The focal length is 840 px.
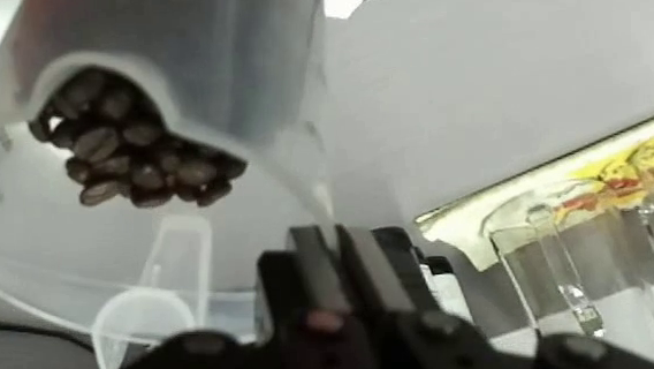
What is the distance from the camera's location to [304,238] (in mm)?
168

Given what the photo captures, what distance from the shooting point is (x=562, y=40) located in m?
0.708

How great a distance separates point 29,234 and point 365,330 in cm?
9.1

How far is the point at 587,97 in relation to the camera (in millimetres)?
827

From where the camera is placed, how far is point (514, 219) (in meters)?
1.103

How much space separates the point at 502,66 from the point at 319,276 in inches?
23.24

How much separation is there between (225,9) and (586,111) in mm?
736

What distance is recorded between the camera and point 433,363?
12.2 cm

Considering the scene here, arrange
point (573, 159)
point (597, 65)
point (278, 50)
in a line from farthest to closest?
point (573, 159) → point (597, 65) → point (278, 50)

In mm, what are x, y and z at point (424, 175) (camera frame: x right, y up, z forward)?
(96, 9, 902)

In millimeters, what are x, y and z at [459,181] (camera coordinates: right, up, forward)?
(138, 3, 948)

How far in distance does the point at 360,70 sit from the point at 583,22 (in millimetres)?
175

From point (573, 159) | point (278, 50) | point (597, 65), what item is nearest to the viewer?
point (278, 50)

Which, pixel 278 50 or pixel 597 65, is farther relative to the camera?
pixel 597 65

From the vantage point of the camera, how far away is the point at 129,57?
153mm

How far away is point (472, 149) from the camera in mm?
870

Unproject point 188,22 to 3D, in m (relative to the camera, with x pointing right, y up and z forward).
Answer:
(-0.027, 0.032, 0.163)

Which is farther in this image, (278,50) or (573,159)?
(573,159)

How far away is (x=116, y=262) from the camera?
19.8 centimetres

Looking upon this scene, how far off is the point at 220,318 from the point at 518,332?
1.037 meters

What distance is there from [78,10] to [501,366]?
0.102 metres

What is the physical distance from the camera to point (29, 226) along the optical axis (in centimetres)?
18.4
